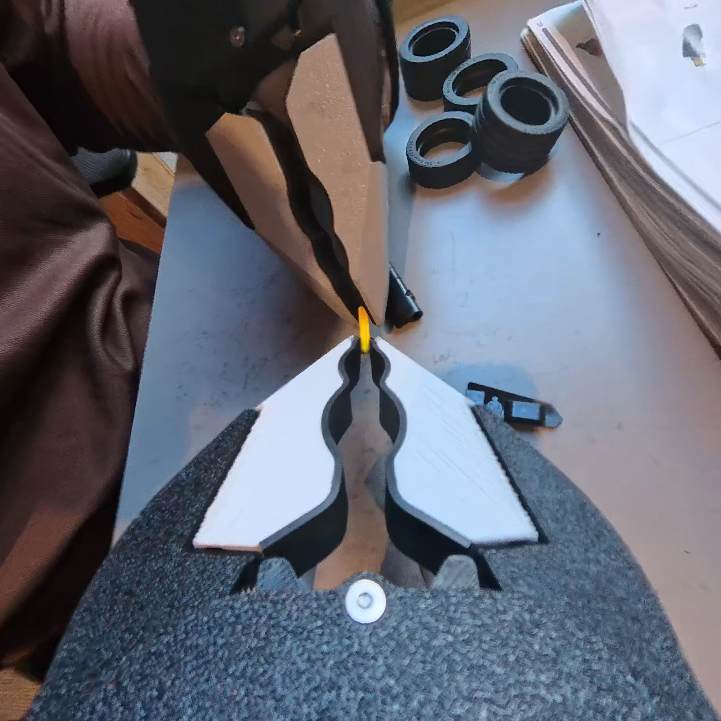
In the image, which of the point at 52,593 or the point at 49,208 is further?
the point at 49,208

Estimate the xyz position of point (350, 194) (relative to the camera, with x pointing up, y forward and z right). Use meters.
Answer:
(0.063, 0.138, -0.003)

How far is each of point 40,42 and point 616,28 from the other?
0.354 m

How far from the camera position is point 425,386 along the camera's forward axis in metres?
0.104

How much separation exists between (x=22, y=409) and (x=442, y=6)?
38.3 centimetres

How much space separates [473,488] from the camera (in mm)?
72

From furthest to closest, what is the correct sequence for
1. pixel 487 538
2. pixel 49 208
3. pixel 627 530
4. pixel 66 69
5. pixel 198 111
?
pixel 66 69 > pixel 49 208 > pixel 198 111 > pixel 627 530 > pixel 487 538

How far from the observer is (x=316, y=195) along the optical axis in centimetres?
18.0

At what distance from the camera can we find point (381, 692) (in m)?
0.041

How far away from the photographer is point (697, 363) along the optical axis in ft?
0.433

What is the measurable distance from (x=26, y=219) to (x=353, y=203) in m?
0.202

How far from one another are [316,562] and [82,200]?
29.1 centimetres

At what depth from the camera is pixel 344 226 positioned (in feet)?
0.468

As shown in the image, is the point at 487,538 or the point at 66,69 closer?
the point at 487,538

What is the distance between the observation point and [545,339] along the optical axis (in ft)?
0.505

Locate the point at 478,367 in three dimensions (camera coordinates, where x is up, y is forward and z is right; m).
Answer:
(-0.003, 0.159, 0.055)

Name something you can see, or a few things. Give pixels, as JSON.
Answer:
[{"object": "pin", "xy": [363, 332]}]

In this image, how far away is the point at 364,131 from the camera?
129 mm
